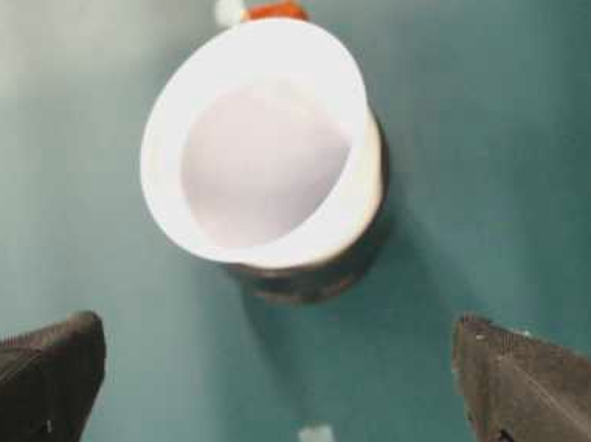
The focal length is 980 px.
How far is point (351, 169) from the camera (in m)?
0.285
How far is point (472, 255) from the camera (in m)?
0.376
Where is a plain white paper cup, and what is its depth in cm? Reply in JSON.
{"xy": [261, 141], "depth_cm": 34.2}
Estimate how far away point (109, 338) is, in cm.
38.3
